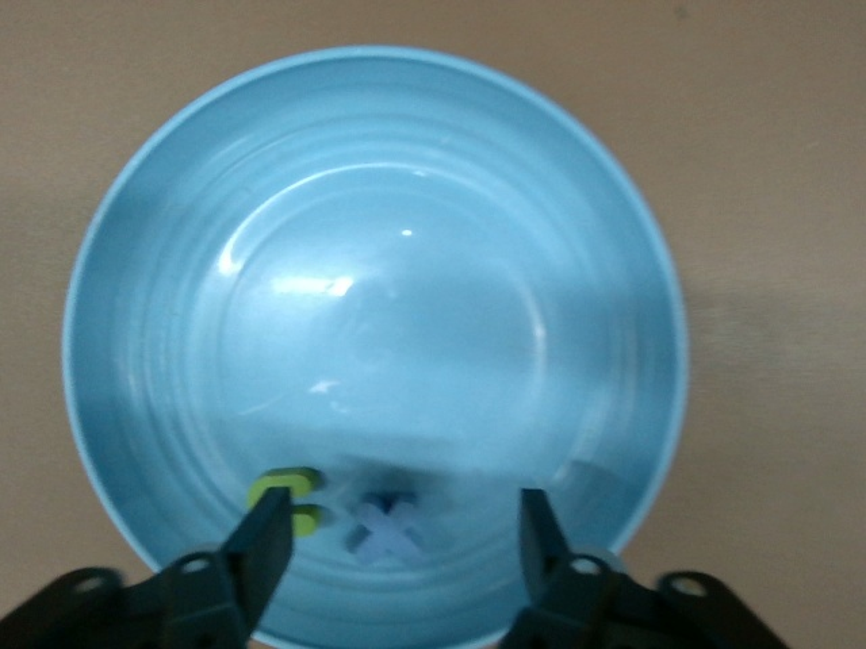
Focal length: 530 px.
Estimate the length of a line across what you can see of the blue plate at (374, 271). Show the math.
True size ≈ 19.6 cm
Edge pixels: (64, 348), (685, 348)
Size in the image = 685 - 64 = 621 px
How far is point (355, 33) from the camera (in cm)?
18.5
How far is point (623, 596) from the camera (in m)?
0.107
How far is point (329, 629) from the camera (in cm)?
18.1
